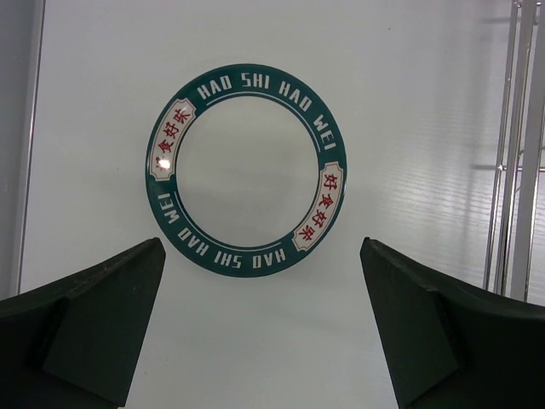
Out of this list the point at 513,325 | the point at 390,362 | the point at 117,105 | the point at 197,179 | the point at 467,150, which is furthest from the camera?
the point at 117,105

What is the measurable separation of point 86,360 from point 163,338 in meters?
0.266

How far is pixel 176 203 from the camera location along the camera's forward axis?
0.309 meters

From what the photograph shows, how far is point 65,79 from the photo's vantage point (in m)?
0.344

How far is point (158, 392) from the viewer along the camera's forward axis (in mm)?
336

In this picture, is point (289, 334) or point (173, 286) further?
point (173, 286)

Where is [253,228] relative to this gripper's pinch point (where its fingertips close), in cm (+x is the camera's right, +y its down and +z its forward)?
(-1.3, 0.3, 14.6)

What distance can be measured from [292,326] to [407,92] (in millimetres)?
219

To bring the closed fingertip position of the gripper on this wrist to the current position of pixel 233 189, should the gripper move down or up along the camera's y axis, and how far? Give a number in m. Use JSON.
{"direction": "up", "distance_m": 0.032}

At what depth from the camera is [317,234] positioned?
0.273 metres

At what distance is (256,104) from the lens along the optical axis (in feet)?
0.944

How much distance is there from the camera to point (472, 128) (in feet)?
0.826

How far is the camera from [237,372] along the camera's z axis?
1.027 ft

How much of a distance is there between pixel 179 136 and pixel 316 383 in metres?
0.253

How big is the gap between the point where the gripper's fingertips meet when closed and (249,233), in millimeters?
148

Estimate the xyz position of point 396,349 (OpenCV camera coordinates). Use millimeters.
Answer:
(39, 47, 108)

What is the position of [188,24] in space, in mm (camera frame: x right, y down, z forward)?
(-80, -167, 305)

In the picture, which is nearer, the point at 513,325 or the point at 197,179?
the point at 513,325

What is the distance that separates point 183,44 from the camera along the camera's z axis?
0.308 m

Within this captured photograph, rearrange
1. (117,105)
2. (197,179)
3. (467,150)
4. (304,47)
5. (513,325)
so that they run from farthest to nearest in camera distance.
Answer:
(117,105), (197,179), (304,47), (467,150), (513,325)

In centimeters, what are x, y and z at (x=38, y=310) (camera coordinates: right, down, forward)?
(-5.2, 2.3, 7.2)

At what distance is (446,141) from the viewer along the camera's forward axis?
257 millimetres

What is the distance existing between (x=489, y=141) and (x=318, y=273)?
168mm

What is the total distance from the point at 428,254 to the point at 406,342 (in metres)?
0.185

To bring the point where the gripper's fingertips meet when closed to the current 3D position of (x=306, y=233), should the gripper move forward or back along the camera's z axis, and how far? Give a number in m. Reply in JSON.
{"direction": "forward", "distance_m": 0.131}

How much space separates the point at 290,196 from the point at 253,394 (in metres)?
0.190
